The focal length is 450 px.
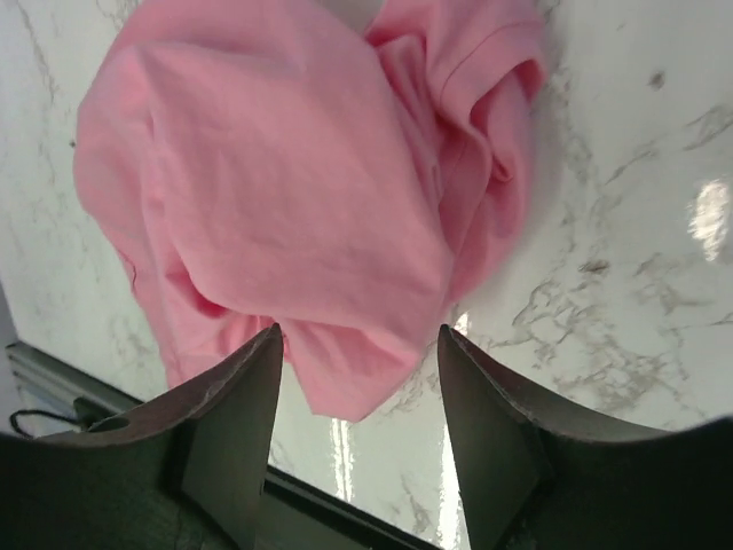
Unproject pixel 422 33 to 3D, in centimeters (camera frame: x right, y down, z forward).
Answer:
(2.6, -10.8, 19.9)

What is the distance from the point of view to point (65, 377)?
0.595m

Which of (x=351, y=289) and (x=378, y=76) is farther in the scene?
(x=351, y=289)

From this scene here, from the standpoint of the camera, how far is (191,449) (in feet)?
0.237

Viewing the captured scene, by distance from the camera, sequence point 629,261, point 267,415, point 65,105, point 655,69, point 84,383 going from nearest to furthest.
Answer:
point 267,415 → point 655,69 → point 629,261 → point 65,105 → point 84,383

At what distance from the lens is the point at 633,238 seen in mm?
202

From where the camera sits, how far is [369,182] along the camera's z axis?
19.2 centimetres

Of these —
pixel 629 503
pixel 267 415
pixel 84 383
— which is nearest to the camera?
pixel 629 503

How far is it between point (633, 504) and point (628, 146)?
7.37 inches

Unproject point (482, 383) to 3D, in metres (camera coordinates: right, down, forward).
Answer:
(0.026, 0.023, 0.096)

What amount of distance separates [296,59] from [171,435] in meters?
0.173

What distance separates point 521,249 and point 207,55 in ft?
0.582

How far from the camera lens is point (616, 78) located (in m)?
0.188

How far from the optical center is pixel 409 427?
30.6 cm

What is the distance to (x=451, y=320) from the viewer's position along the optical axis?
264mm

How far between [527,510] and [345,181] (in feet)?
0.500

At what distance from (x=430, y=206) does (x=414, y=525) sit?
10.13 inches

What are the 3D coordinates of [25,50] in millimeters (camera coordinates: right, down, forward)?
(-322, -214, 422)

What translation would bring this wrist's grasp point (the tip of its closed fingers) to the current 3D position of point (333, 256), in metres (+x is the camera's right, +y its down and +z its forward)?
(-0.012, -0.030, 0.059)

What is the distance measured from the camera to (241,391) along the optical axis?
0.100 meters

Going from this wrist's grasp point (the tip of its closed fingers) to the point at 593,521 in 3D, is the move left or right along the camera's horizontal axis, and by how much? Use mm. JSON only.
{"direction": "right", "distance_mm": 31}

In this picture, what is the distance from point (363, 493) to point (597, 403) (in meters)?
0.200

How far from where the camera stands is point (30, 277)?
1.879ft

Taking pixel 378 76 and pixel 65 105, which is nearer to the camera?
pixel 378 76

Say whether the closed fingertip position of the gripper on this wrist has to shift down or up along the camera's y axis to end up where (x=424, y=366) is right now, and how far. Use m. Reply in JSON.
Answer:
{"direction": "down", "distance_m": 0.036}

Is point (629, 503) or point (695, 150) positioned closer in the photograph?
point (629, 503)

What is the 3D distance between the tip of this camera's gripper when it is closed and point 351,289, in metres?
0.062
